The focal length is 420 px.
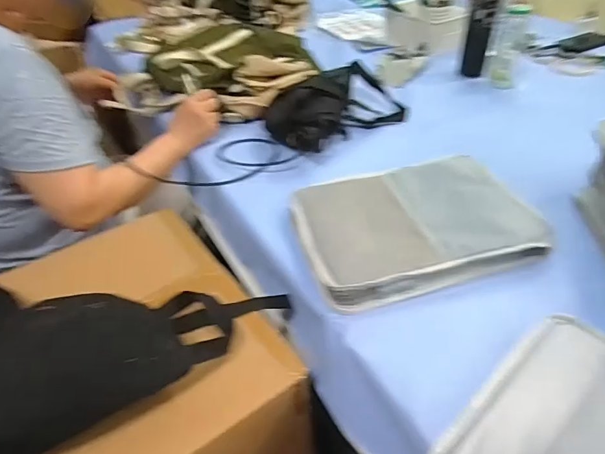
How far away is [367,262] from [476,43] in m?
0.75

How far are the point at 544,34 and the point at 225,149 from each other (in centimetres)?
98.3

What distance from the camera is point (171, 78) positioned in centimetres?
103.6

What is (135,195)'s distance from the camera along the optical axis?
75.0 centimetres

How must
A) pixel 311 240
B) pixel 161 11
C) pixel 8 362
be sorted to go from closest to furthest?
pixel 8 362 → pixel 311 240 → pixel 161 11

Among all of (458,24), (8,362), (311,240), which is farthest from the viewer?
(458,24)

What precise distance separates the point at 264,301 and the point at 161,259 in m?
0.17

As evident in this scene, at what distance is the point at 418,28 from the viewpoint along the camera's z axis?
3.917 feet

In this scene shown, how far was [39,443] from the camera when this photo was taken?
431 mm

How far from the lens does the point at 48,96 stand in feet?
2.16

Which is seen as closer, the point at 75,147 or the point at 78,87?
the point at 75,147

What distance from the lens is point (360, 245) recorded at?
536mm

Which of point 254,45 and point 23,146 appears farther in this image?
point 254,45

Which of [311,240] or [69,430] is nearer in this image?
[69,430]

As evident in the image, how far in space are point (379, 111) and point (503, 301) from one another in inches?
18.56

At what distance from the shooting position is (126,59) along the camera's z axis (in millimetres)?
1281

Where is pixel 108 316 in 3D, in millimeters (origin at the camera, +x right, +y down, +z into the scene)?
(-210, 98, 471)

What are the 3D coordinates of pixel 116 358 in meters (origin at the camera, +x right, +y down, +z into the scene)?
(-0.203, 0.144, 0.474)

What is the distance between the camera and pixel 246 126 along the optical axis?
83.4 cm

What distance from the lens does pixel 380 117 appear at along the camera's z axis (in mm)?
837

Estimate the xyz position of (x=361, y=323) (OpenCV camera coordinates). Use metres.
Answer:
(0.067, 0.109, 0.474)

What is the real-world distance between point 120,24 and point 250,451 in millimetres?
1408

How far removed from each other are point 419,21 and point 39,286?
1.13 m
